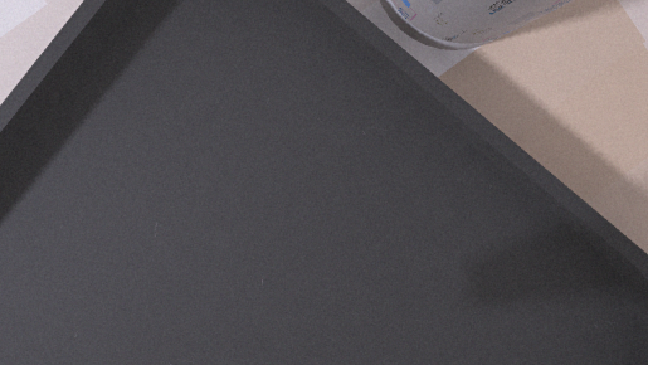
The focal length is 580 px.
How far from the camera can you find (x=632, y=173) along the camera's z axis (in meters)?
0.22

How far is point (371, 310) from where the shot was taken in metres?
0.21

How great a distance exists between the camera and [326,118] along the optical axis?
20.7 centimetres

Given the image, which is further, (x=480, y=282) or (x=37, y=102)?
(x=480, y=282)

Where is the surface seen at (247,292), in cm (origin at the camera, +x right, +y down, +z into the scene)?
(-2.8, 4.0, 21.0)

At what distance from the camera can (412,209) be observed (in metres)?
0.21

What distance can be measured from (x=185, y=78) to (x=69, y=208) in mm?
63

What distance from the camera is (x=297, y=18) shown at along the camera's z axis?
8.02 inches

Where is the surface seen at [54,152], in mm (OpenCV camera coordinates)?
(-97, -11, 203)

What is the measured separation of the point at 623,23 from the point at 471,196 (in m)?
0.08

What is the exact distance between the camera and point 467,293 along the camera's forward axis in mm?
214

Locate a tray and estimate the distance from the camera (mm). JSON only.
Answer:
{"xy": [259, 217], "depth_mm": 208}

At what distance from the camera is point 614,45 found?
21.3 centimetres

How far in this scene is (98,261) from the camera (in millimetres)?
207

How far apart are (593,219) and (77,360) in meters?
0.19

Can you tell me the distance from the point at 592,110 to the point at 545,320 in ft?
0.26
